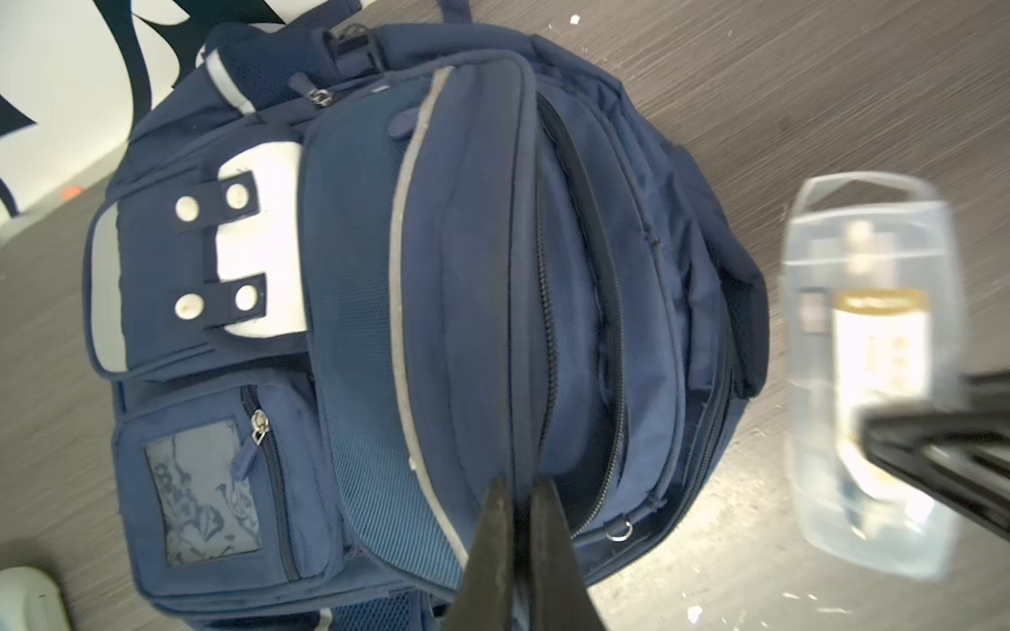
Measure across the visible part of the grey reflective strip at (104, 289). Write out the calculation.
Real size: about 9.1 cm
Edges: (100, 216), (110, 372)
Apparent size = sqrt((110 - 100)^2 + (372 - 216)^2) = 156 px
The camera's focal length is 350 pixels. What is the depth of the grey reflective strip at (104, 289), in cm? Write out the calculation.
Depth = focal length * real size / apparent size = 350 * 9.1 / 156 = 20.4 cm
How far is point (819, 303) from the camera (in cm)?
14.0
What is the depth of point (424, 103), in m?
0.149
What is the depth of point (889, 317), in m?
0.125
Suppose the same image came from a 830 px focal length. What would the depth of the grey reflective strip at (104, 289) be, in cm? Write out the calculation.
Depth = focal length * real size / apparent size = 830 * 9.1 / 156 = 48.4 cm
